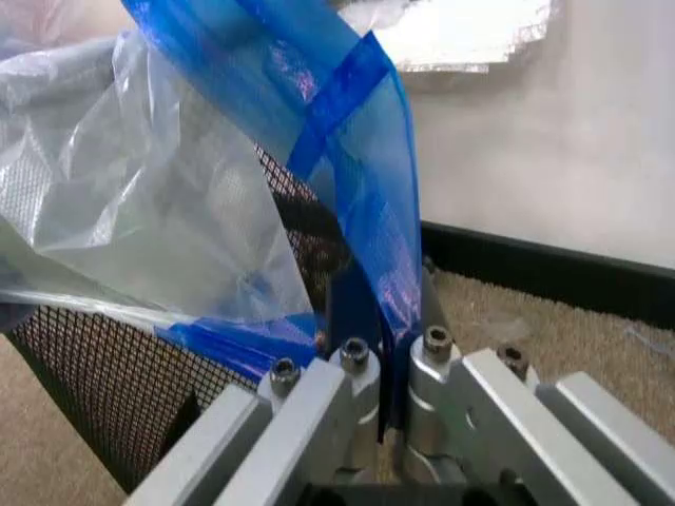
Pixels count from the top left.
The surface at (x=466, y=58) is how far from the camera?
29.1 centimeters.

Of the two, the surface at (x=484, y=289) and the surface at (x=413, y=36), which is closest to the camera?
That would be the surface at (x=413, y=36).

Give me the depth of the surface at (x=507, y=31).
Its depth is about 26.8 centimeters.

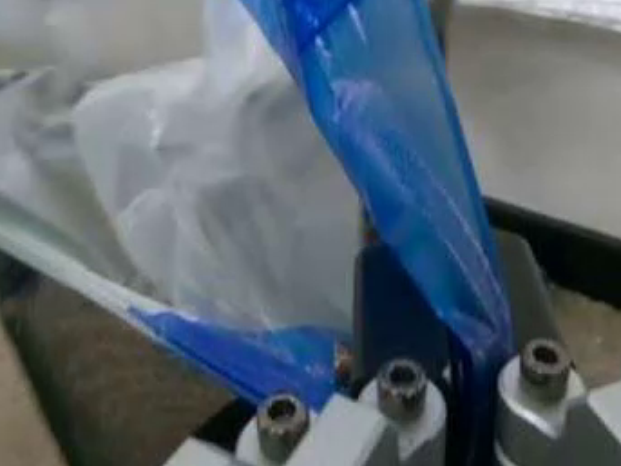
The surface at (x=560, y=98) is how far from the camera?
46.3 centimeters.

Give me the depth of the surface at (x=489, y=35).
Its depth is about 48.7 centimeters.

